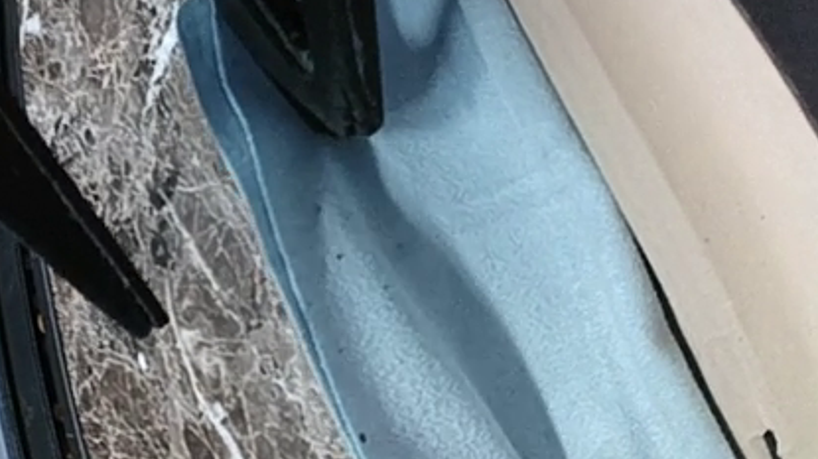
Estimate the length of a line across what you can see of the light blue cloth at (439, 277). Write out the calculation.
Actual span ≈ 5.7 cm
Edge pixels: (306, 339), (612, 197)
Span in pixels = √((612 - 306)² + (339 - 197)²) = 337 px
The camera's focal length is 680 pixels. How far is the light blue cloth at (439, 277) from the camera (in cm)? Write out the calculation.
Distance from the camera = focal length × actual span / span in pixels = 680 × 5.7 / 337 = 11.5 cm
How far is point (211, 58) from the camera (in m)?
0.128
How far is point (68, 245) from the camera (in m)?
0.078
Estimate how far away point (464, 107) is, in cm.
12.1
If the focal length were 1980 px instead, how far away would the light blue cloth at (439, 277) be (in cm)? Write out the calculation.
Distance from the camera = focal length × actual span / span in pixels = 1980 × 5.7 / 337 = 33.5 cm
